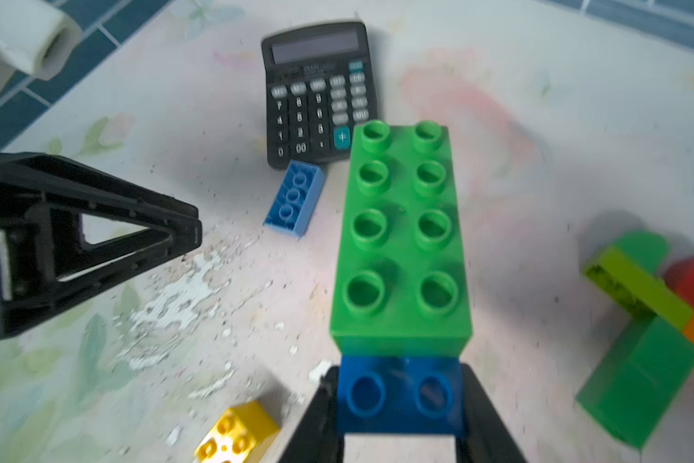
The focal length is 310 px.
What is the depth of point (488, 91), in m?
0.356
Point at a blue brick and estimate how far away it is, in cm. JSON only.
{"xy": [397, 394], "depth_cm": 7.7}
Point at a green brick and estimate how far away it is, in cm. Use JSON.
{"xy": [401, 304], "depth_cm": 7.3}
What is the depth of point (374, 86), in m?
0.374
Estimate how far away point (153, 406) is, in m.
0.267
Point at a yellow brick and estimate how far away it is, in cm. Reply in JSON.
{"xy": [235, 444], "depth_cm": 21.7}
